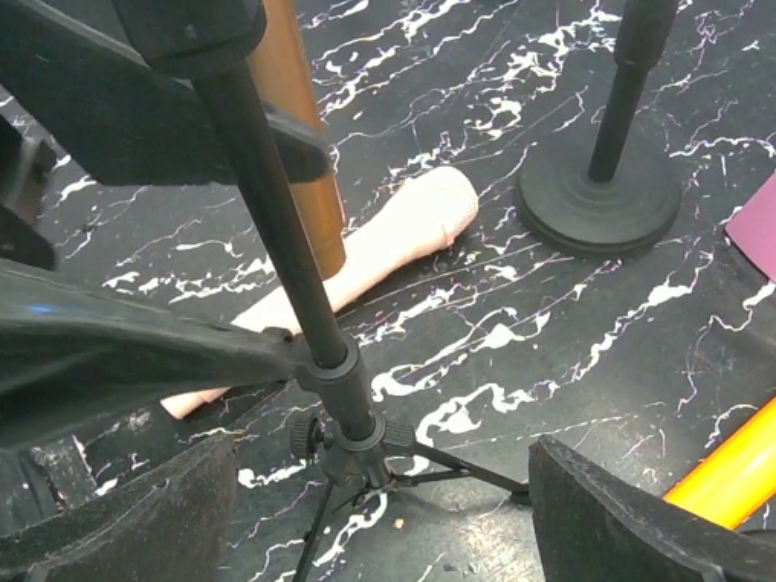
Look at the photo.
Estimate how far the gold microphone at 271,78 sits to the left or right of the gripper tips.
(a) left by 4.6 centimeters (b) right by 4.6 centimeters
a
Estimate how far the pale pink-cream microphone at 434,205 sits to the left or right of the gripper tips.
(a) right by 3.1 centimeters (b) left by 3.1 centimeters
a
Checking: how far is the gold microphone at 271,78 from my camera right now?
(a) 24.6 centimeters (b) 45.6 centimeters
a
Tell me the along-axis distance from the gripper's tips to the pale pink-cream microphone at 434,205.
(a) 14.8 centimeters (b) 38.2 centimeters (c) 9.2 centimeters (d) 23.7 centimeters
d
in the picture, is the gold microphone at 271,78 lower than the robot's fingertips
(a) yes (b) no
b
